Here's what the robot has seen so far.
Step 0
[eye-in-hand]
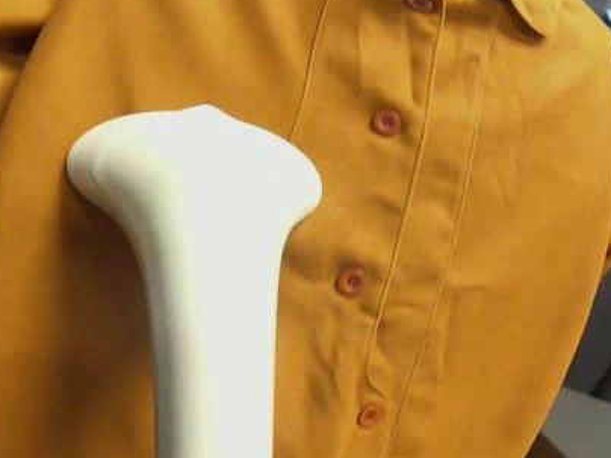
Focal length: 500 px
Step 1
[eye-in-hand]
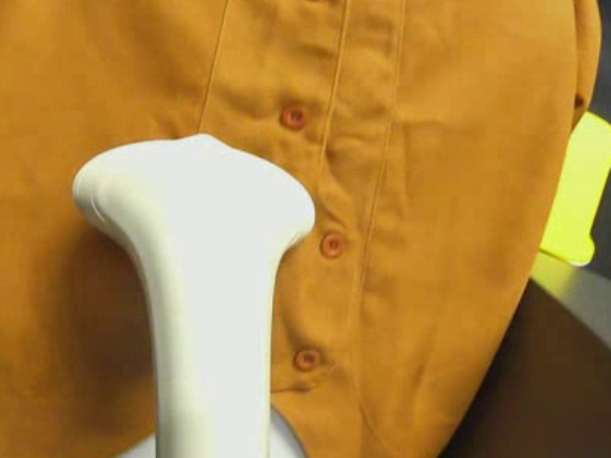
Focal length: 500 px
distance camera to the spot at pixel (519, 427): 24.4 centimetres.
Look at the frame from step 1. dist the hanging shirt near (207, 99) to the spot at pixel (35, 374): 21.6 centimetres.
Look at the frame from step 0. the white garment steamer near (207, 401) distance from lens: 10.9 centimetres.
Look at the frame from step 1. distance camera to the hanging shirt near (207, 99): 26.7 centimetres.
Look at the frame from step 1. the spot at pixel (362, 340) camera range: 28.5 centimetres.
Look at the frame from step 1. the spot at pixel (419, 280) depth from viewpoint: 28.6 centimetres.
